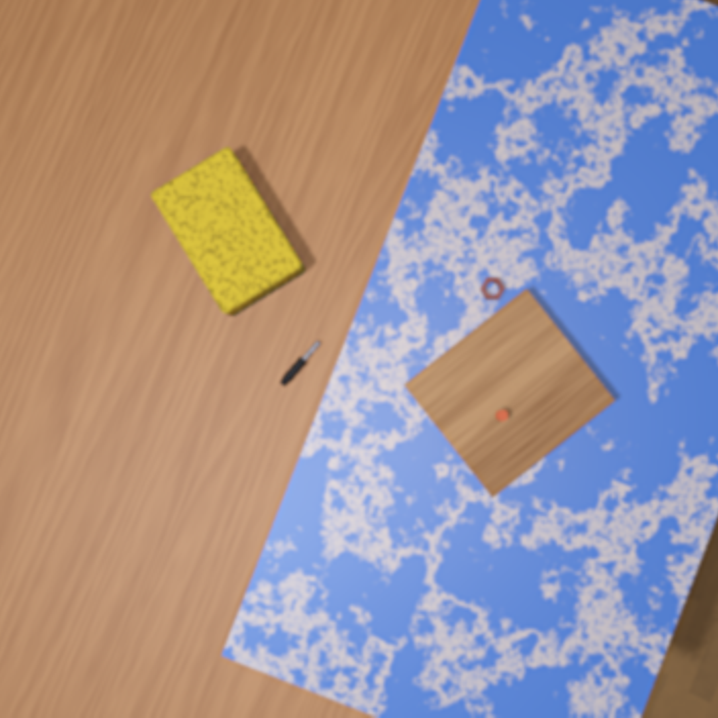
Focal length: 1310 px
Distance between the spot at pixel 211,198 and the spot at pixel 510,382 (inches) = 10.1
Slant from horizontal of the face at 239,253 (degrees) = 0
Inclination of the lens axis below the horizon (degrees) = 87
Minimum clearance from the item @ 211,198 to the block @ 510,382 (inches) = 4.5
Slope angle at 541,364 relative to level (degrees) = 0
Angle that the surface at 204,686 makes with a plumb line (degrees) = 90
